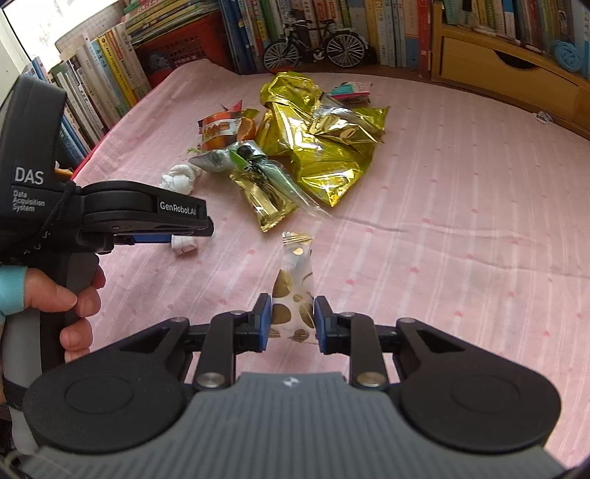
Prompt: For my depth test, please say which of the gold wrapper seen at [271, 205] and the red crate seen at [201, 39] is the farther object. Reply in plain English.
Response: It's the red crate.

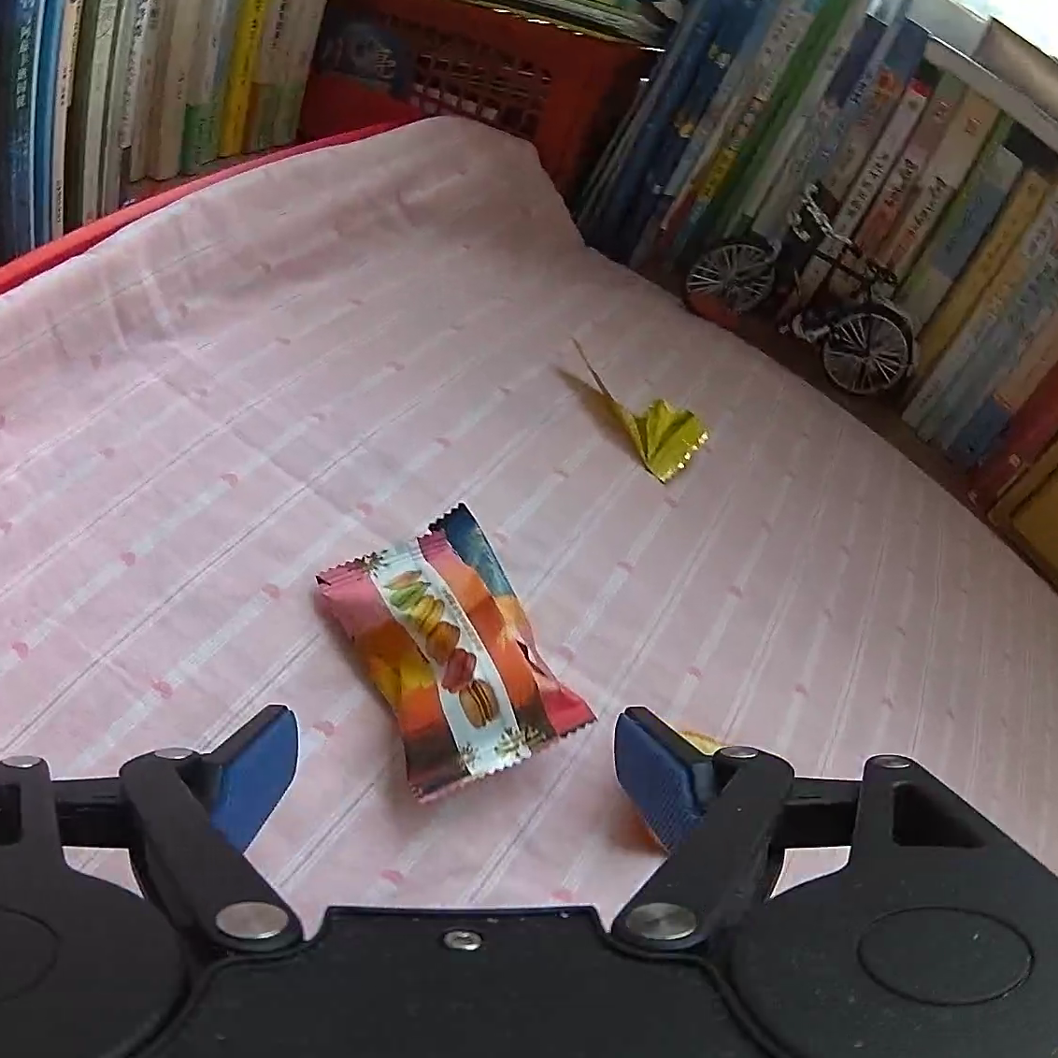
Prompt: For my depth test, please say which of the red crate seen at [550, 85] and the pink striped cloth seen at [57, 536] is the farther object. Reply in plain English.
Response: It's the red crate.

